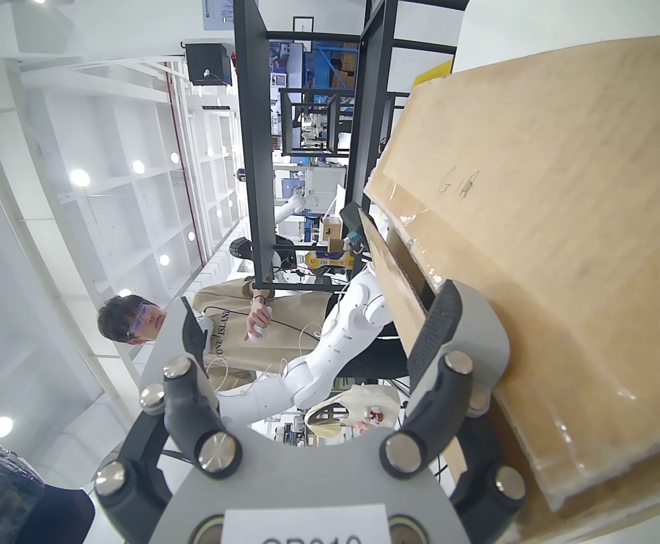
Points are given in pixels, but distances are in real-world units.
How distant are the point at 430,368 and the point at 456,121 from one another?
0.17m

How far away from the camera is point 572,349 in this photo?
73 mm

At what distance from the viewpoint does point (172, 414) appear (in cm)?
6.7

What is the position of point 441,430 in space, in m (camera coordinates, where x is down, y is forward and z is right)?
(0.038, 0.061, 0.029)

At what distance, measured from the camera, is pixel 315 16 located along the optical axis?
252.6cm

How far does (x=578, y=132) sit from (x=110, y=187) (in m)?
4.74

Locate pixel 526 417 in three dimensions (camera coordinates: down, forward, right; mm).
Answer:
(44, 77, 65)

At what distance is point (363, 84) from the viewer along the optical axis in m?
0.76

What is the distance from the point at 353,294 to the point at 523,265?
40.4 cm

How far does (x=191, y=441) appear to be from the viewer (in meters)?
0.06

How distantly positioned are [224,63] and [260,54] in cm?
302.4

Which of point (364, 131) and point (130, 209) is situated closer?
point (364, 131)

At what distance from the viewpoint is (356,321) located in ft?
1.64

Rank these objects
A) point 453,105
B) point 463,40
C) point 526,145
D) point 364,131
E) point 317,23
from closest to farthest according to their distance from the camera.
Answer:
point 526,145, point 453,105, point 463,40, point 364,131, point 317,23

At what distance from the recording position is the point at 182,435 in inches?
2.49

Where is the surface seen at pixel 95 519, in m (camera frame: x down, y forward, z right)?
(0.354, 0.334, -0.335)

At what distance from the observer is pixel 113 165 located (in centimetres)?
348.2

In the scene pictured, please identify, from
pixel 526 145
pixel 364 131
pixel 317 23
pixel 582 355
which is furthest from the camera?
pixel 317 23

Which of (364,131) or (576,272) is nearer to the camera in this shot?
(576,272)

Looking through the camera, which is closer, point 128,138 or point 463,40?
point 463,40

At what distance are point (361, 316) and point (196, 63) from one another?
374.1 centimetres

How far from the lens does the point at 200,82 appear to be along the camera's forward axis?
2.86 metres

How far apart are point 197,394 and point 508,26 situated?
531 millimetres
